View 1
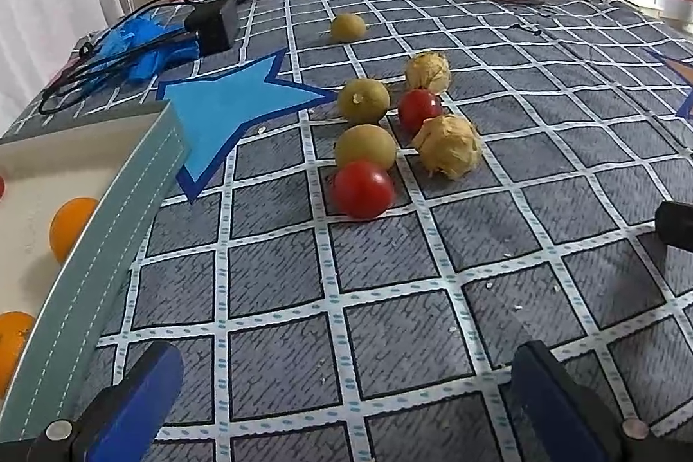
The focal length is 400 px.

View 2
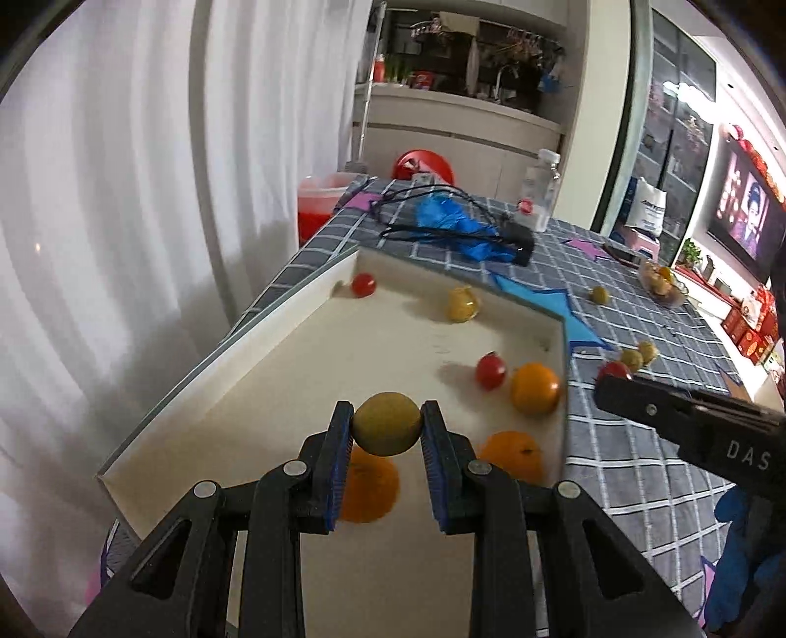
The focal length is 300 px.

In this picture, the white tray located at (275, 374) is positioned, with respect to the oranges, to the left.
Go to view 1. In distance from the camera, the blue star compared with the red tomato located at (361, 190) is farther.
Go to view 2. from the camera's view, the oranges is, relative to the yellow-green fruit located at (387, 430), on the right.
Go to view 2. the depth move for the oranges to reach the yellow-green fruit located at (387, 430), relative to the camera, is closer
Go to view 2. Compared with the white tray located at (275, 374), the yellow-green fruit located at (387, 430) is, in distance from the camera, closer.
